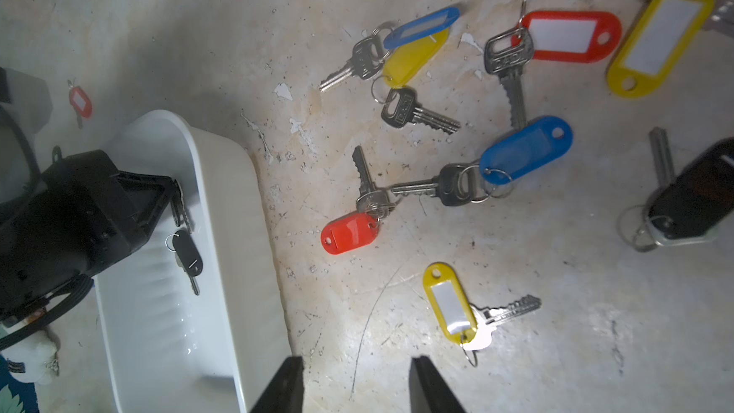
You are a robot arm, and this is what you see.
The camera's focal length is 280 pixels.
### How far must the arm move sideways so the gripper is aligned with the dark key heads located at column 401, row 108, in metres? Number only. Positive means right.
+0.037

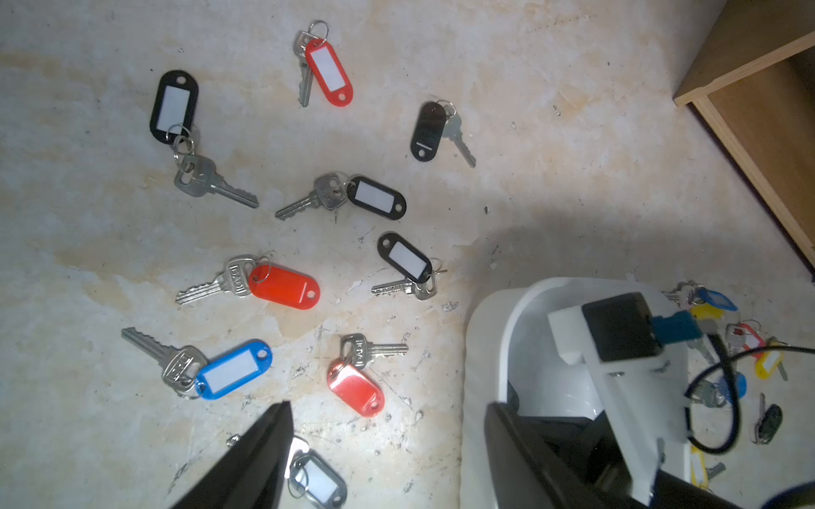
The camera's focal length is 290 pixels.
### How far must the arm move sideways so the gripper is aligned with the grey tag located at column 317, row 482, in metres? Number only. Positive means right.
-0.056

